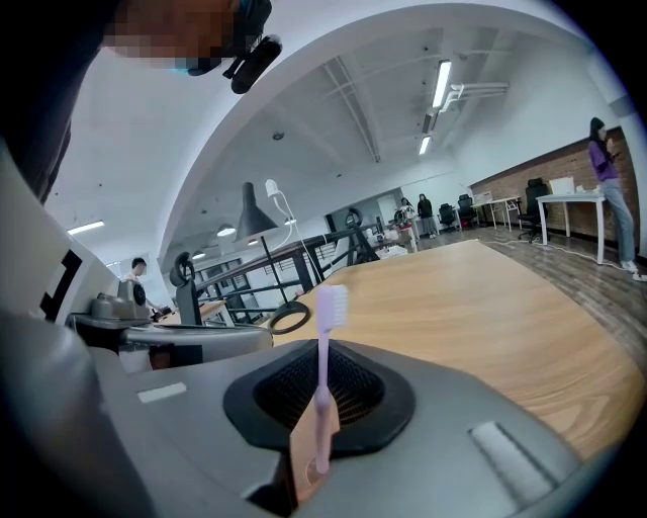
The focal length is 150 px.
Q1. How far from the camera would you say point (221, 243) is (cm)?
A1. About 468.9 centimetres.

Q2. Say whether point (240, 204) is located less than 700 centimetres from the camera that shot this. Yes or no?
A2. yes

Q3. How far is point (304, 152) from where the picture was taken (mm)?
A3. 3328 millimetres, roughly.

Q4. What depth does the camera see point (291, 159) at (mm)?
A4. Roughly 3418 millimetres.

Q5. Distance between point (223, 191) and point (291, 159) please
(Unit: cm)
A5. I'd say 197.5 centimetres.

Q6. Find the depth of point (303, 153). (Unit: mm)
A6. 3349 millimetres.

